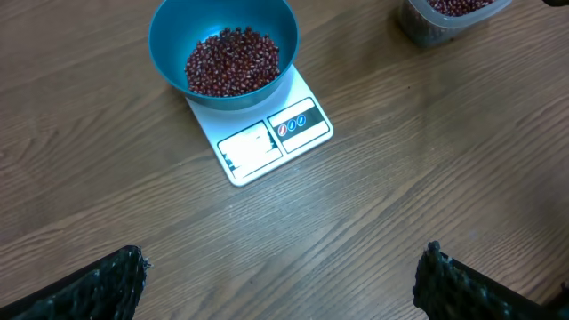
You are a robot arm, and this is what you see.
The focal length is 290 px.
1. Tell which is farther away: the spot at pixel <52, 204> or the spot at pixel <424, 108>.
spot at pixel <424, 108>
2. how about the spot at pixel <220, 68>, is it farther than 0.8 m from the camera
no
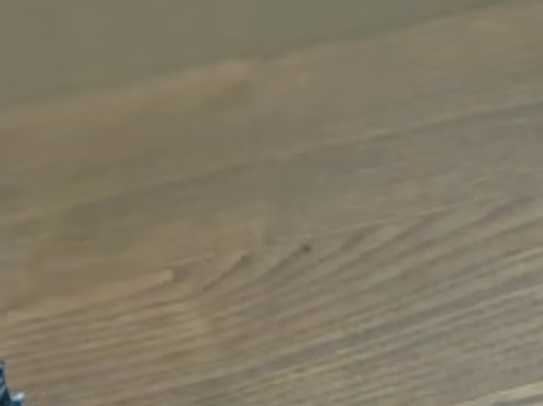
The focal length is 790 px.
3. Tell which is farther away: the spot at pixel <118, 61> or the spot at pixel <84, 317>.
spot at pixel <118, 61>
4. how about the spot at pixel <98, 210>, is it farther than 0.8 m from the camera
no
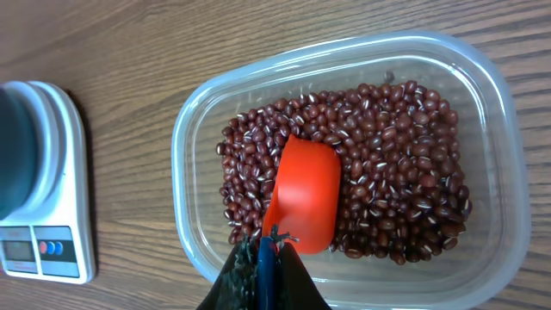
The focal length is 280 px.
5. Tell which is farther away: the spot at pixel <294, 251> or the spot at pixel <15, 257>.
spot at pixel <15, 257>
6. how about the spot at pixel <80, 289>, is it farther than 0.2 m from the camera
yes
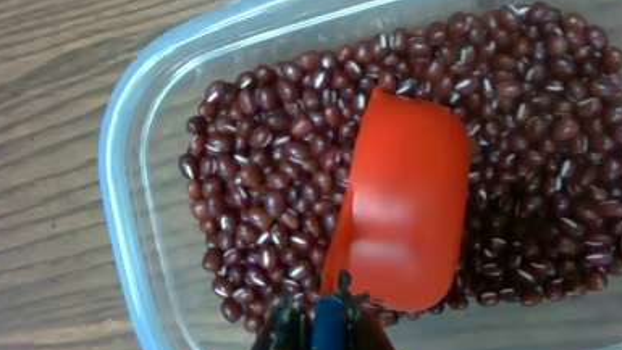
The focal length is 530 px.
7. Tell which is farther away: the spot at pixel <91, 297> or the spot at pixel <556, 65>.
spot at pixel <91, 297>
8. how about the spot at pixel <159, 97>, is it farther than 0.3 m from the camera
no
